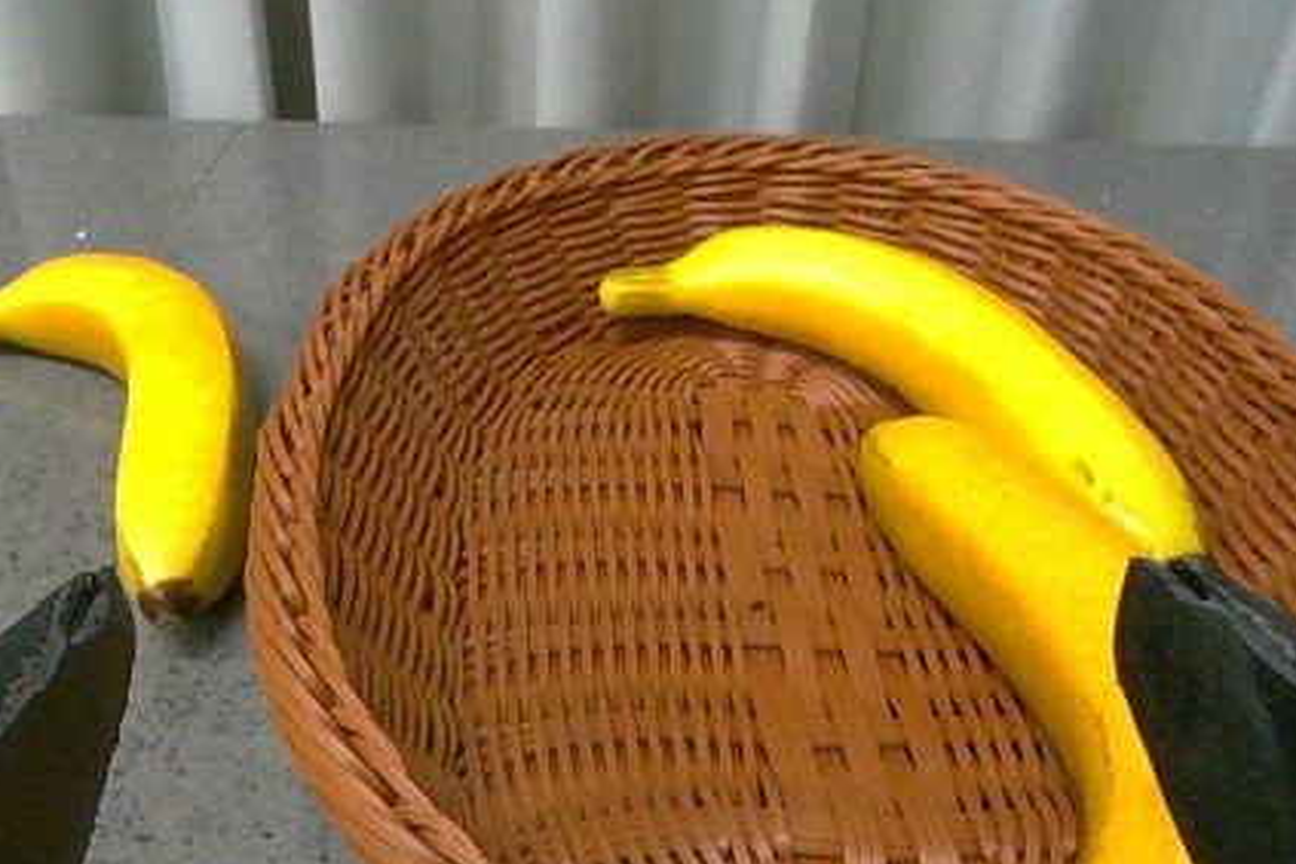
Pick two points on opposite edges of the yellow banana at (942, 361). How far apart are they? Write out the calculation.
Real size ≈ 15.8 cm
Opposite edges: (690, 250), (1172, 464)
Size in pixels = √((1172 - 690)² + (464 - 250)²) = 527 px
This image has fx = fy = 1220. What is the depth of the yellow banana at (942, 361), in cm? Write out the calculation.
Depth = focal length × real size / size in pixels = 1220 × 15.8 / 527 = 36.6 cm
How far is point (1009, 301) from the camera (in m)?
0.39
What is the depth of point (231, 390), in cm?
35.0
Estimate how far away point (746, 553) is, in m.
0.33
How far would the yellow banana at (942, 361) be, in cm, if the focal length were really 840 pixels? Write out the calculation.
Depth = focal length × real size / size in pixels = 840 × 15.8 / 527 = 25.2 cm
